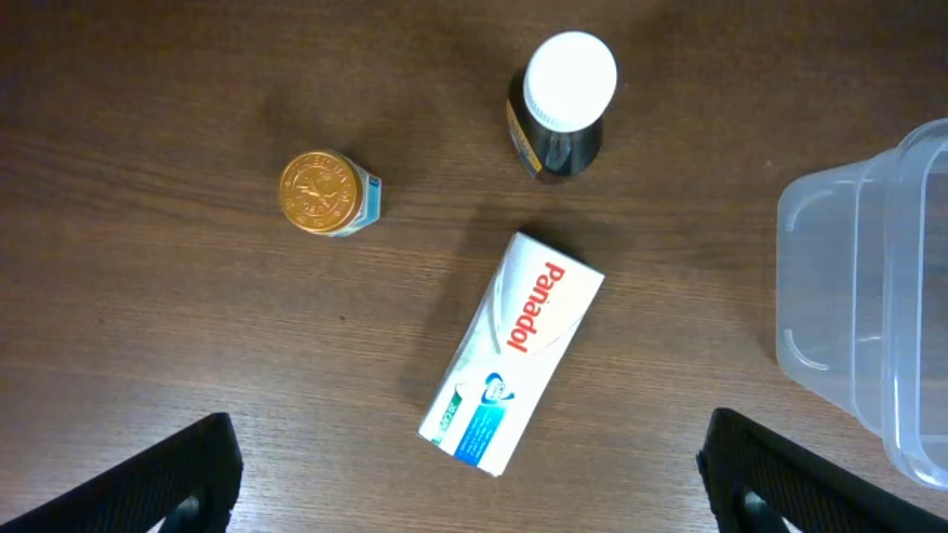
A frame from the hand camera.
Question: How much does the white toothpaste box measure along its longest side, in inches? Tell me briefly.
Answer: Best guess, 4.7 in.

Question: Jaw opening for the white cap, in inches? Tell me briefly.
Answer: I'd say 1.2 in.

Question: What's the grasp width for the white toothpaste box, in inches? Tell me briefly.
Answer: About 1.9 in across.

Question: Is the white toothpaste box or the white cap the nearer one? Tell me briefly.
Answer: Should be the white cap.

